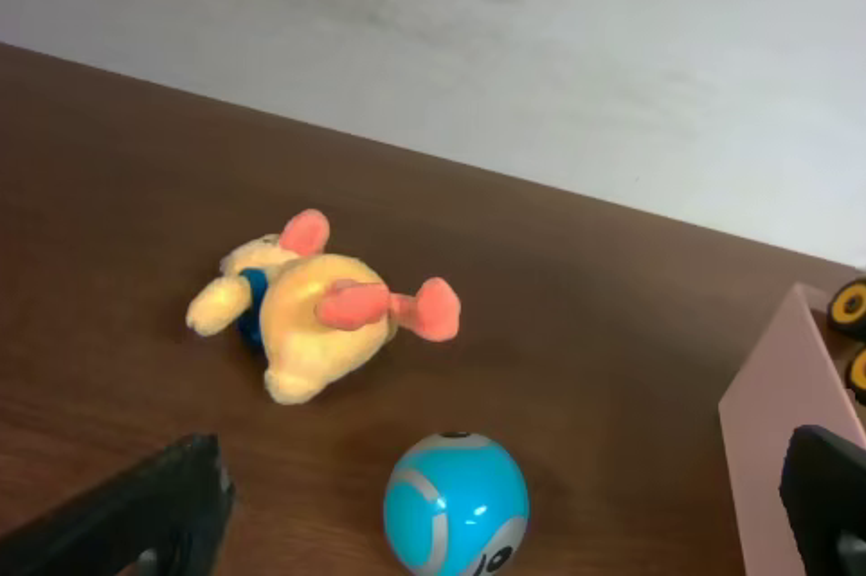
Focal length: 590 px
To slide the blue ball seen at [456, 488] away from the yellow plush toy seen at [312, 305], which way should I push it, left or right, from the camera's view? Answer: right
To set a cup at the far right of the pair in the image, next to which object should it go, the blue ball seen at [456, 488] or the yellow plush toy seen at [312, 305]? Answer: the blue ball
